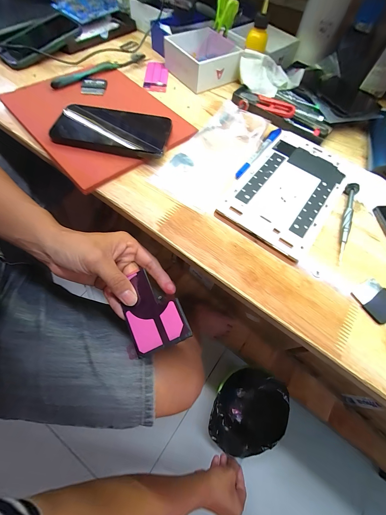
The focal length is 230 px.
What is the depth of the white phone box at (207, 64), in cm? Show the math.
Edge pixels: (164, 51), (242, 51)
Real size parallel to the image plane ≈ 14.5 cm
Apparent size = 242 − 164 = 78 px
Depth = focal length × real size / apparent size = 230 × 14.5 / 78 = 42.8 cm
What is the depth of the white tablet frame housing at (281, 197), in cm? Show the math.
Edge pixels: (320, 147), (261, 241)
Real size parallel to the image plane ≈ 15.2 cm
Apparent size = √((320 − 261)² + (241 − 147)²) = 111 px
Depth = focal length × real size / apparent size = 230 × 15.2 / 111 = 31.5 cm
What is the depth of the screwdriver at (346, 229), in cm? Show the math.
Edge pixels: (356, 183), (338, 264)
Real size parallel to the image plane ≈ 10.5 cm
Apparent size = √((356 − 338)² + (264 − 183)²) = 83 px
Depth = focal length × real size / apparent size = 230 × 10.5 / 83 = 29.1 cm
